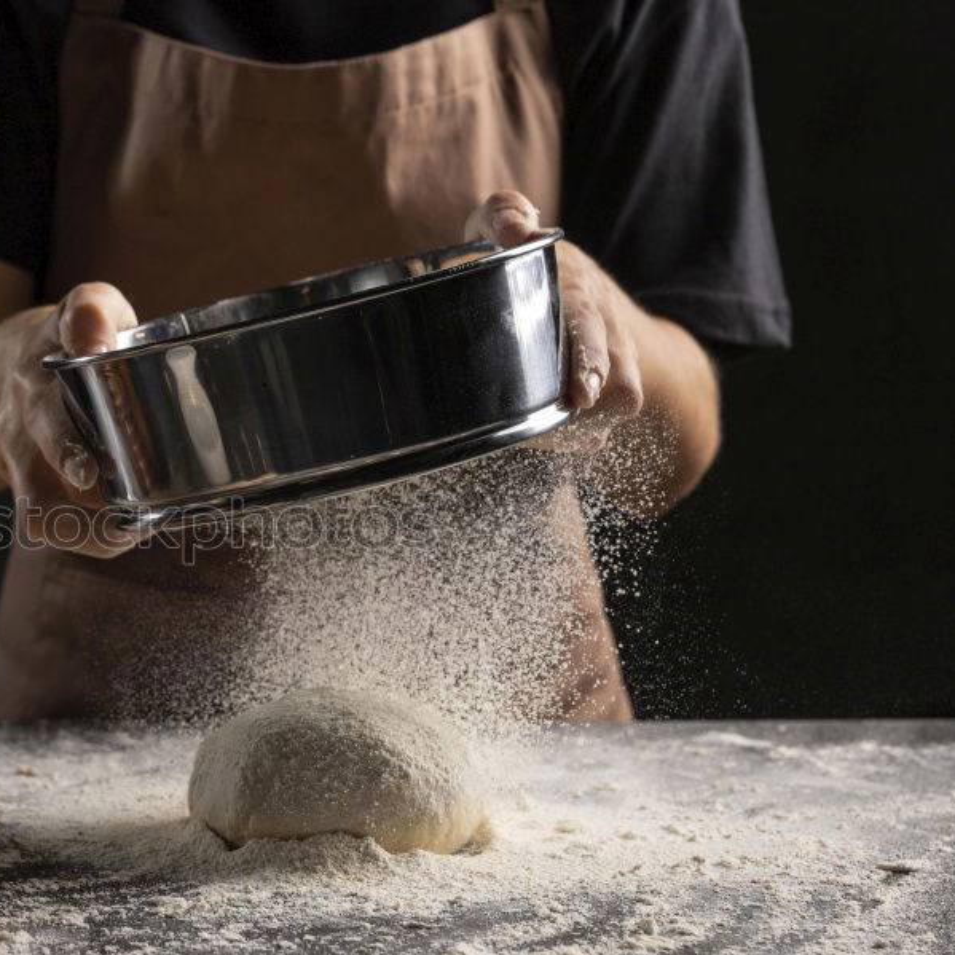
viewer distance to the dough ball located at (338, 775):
106cm.
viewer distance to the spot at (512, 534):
124cm.
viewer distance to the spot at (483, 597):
121cm.
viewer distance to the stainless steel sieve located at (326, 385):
89cm.
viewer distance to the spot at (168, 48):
135cm.
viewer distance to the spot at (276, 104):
133cm.
